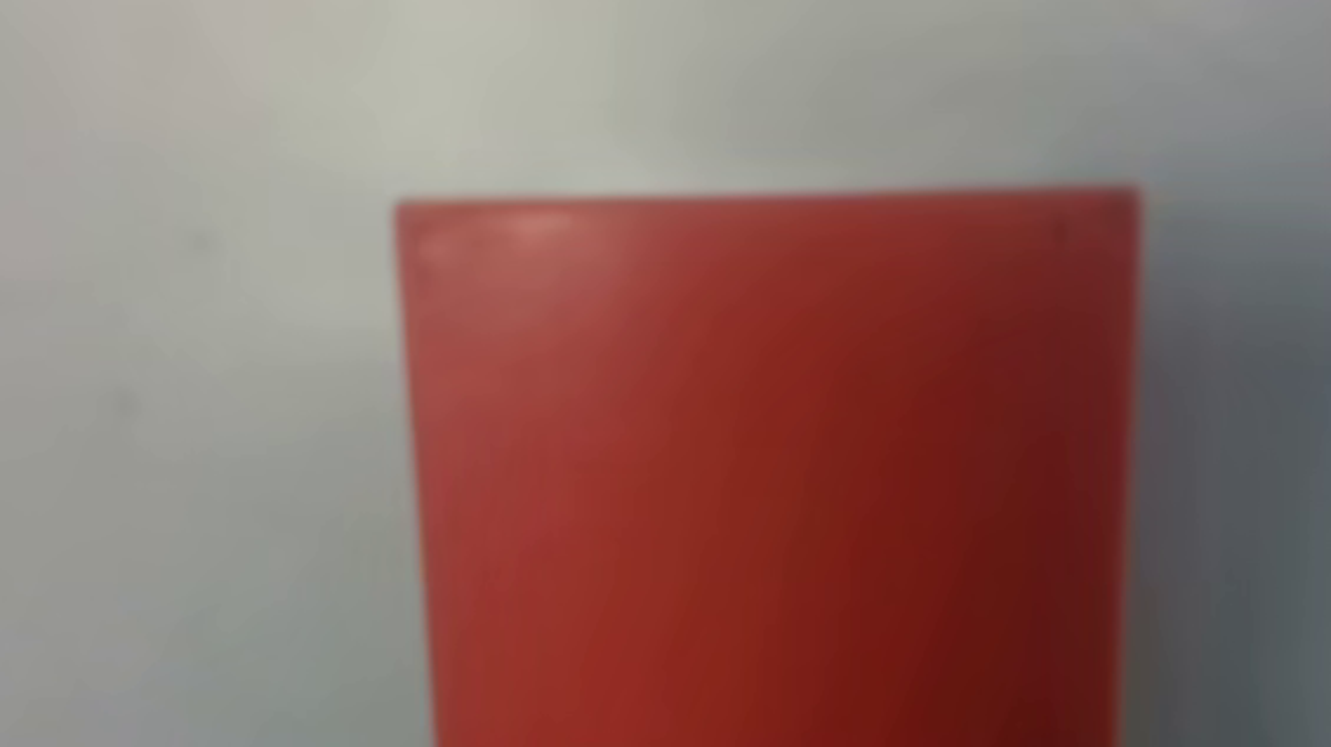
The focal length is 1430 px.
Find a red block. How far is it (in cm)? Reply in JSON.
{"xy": [771, 463], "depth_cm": 8.4}
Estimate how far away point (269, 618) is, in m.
0.129
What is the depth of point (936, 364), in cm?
8.3
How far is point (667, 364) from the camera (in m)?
0.082
